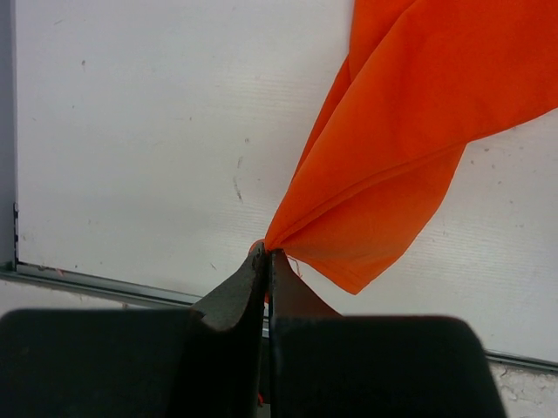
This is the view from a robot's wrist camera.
Tell me the distance from the camera to the spot at (544, 264). Use millimetres. No need to be exact.
The spot at (544, 264) sits 306 mm from the camera.
What depth does the camera see the spot at (338, 72) at? Use millimetres. No need to be exact.
From the viewpoint of this photo, the spot at (338, 72) is 311 mm away.
How far from the camera would you say the spot at (258, 192) is? Use millimetres. No need to be exact.
The spot at (258, 192) appears at a camera distance of 341 mm.
how much further is the spot at (274, 178) than the spot at (377, 135) from the cam
Use millimetres. No need to be exact.
The difference in camera distance, the spot at (274, 178) minus the spot at (377, 135), is 71 mm.
How far away from the viewer does the spot at (377, 232) sit? Use millimetres. No need to be exact.
The distance from the camera to the spot at (377, 232) is 294 mm.
